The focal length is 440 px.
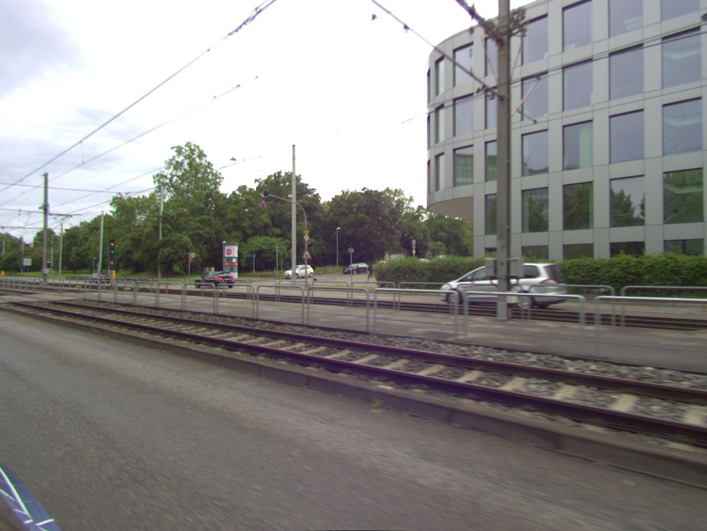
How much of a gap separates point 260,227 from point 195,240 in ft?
32.0

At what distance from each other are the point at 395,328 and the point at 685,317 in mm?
8305

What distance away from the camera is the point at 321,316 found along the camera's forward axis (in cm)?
1165

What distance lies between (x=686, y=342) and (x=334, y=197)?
2680 inches

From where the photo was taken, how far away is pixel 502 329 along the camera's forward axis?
8944 millimetres

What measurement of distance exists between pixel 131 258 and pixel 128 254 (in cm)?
131

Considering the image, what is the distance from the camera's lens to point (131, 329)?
9.47m

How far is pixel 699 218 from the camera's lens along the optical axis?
22078 millimetres

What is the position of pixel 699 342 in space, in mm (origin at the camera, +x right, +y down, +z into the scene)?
(5677, 1228, 7171)

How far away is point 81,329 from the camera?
11031 millimetres

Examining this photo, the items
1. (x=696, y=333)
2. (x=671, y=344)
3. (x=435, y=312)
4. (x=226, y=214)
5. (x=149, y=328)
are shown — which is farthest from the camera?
(x=226, y=214)

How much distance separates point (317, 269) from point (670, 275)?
1871 inches

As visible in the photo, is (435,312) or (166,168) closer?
(435,312)

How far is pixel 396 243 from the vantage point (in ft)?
228

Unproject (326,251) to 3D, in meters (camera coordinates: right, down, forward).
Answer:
(-4.37, -2.16, 71.14)

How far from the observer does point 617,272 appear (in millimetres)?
18634

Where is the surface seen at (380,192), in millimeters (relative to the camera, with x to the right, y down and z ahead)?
(4437, -11779, 73314)

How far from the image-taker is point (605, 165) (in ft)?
81.3

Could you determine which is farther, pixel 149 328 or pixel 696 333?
pixel 149 328

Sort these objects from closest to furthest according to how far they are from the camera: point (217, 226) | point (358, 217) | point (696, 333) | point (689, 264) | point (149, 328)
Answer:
point (696, 333) < point (149, 328) < point (689, 264) < point (217, 226) < point (358, 217)

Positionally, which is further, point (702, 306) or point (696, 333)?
point (702, 306)

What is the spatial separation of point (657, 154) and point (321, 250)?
4935 centimetres

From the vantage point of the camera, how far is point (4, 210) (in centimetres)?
4299
